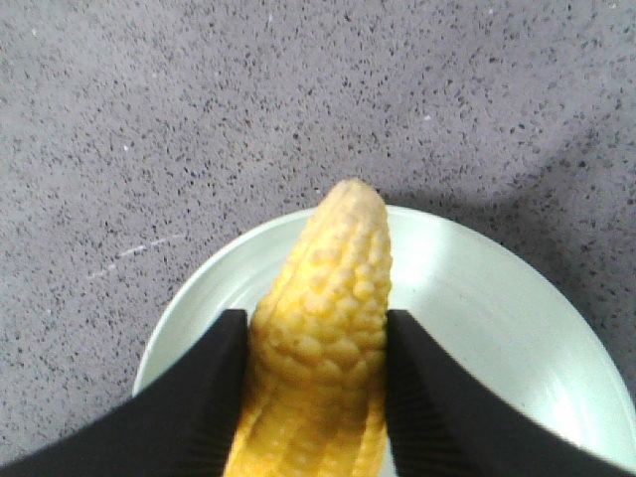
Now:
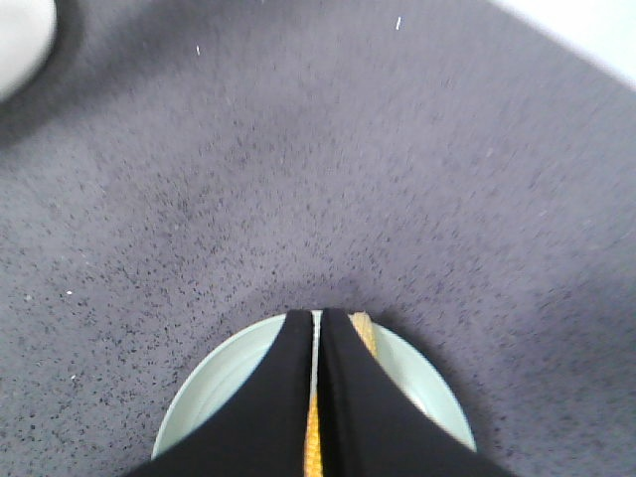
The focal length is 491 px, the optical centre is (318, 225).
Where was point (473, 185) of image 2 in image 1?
out of view
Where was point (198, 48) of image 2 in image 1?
out of view
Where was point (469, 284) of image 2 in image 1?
out of view
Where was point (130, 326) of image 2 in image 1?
[110, 224]
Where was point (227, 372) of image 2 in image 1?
[228, 293]
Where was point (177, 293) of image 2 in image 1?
[163, 175]
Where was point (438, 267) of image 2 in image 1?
[589, 103]
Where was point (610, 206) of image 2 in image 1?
out of view
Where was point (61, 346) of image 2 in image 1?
[35, 251]
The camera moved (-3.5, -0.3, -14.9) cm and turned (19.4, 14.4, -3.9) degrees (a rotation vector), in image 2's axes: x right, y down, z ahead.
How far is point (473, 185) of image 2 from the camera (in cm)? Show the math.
Same point in image 1: out of view, so can't triangulate
Depth ≈ 40.6 cm
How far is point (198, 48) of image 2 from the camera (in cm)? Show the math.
Same point in image 1: out of view, so can't triangulate
Depth ≈ 47.4 cm
